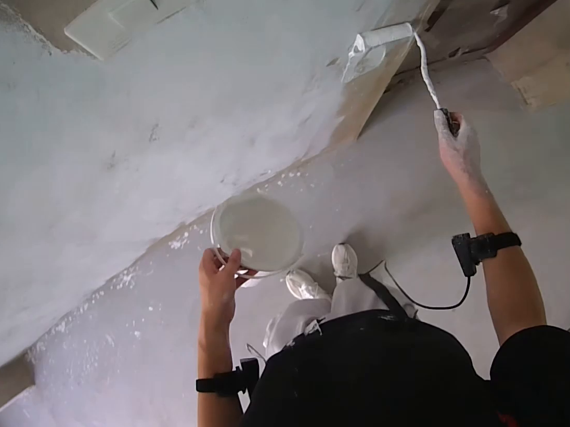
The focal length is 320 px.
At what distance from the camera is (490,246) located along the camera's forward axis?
38.4 centimetres

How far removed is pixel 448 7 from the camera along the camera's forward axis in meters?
0.813

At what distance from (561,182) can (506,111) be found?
19.90 inches

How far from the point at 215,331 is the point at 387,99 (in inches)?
56.59

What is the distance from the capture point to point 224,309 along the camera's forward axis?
18.38 inches

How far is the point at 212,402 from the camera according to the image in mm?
394

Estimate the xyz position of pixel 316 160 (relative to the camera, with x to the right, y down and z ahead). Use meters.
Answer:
(0.141, -0.246, 1.466)

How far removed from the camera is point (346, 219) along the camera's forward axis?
1449 mm

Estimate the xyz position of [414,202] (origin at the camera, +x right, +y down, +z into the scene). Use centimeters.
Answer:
(60.5, -6.4, 143.1)

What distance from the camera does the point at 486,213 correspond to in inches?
15.73

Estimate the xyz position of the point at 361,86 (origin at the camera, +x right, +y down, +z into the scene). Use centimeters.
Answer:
(18.1, -33.1, 76.3)

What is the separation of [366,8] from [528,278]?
0.470 meters

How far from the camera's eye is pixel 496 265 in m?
0.379

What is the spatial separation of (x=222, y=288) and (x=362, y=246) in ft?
3.431

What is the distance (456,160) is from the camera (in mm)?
436

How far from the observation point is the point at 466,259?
43.6cm
